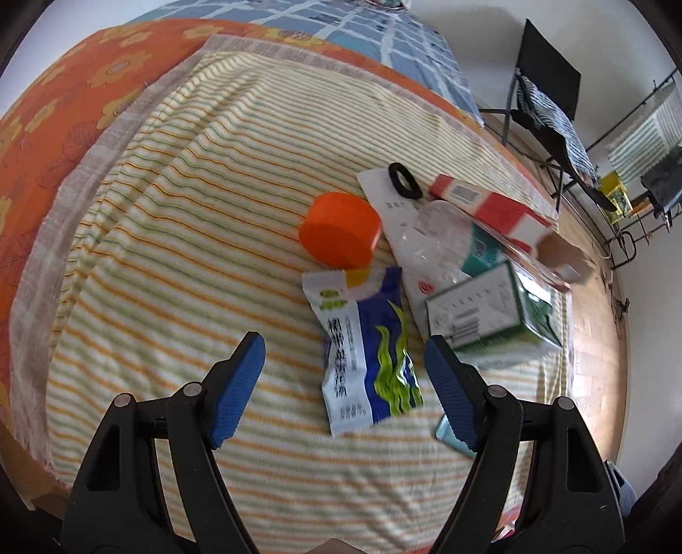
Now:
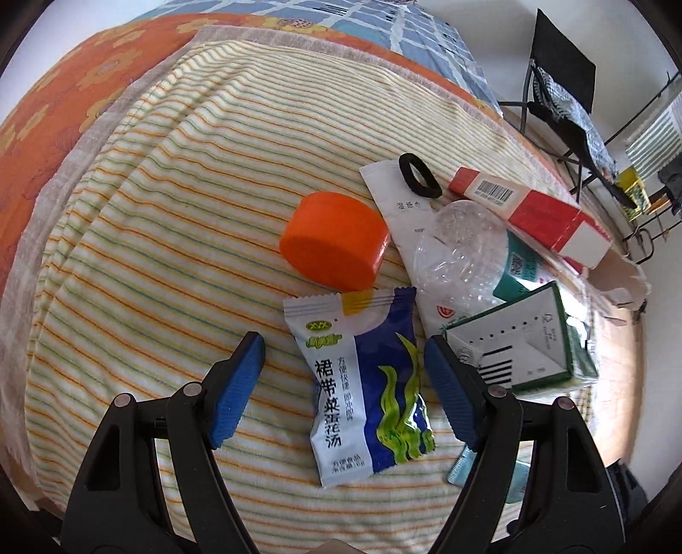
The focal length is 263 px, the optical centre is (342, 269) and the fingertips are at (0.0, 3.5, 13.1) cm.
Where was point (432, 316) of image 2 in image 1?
[415, 291]
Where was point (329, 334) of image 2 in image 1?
[337, 299]
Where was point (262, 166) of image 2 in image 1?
[276, 170]
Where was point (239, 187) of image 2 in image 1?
[259, 186]
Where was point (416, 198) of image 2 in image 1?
[402, 199]
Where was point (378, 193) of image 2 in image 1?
[371, 194]
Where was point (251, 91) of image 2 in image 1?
[263, 103]
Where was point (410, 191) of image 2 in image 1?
[397, 193]
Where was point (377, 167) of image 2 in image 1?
[370, 174]
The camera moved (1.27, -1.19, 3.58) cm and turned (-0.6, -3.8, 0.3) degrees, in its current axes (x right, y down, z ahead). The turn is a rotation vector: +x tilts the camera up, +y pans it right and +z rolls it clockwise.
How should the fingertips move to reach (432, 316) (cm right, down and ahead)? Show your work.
Same point in image 1: (415, 291)
Lens distortion: small
Corrected for the turn = (415, 291) rotated by (0.6, 3.8, -0.3) degrees = (434, 288)
Shift in y = 288 - 316 = -28 px
Pixels from centre = 288 - 269 = 19 px
Depth = (focal length · move down - pixels from centre · move ahead) / shift = (263 · (-1.19) - 19 · 3.58) / (-28) = (-312.97 - 68.02) / (-28) = -380.99 / (-28) = 13.6 cm
Right of the camera ≈ 4.9 cm
Down from the camera ≈ 2.6 cm
From the fingertips = (right, down, depth) - fingertips = (4.9, 2.6, 13.6) - (0.0, 3.5, 13.1) = (4.9, -0.9, 0.5) cm
Between the fingers? maybe
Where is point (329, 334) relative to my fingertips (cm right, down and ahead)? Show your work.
Same point in image 1: (337, 299)
Lens distortion: small
Corrected for the turn = (337, 299) rotated by (0.6, 3.8, -0.3) degrees = (355, 296)
Shift in y = 296 - 334 = -38 px
Pixels from centre = 296 - 269 = 27 px
Depth = (focal length · move down - pixels from centre · move ahead) / shift = (263 · (-1.19) - 27 · 3.58) / (-38) = (-312.97 - 96.66) / (-38) = -409.63 / (-38) = 10.8 cm
Right of the camera = (x - centre x) · depth / focal length = (329 - 342) · 10.8 / 263 = -0.5 cm
Down from the camera = (y - centre y) · depth / focal length = (334 - 269) · 10.8 / 263 = 2.7 cm
From the fingertips = (right, down, depth) - fingertips = (-0.5, 2.7, 10.8) - (0.0, 3.5, 13.1) = (-0.5, -0.8, -2.3) cm
Between the fingers? maybe
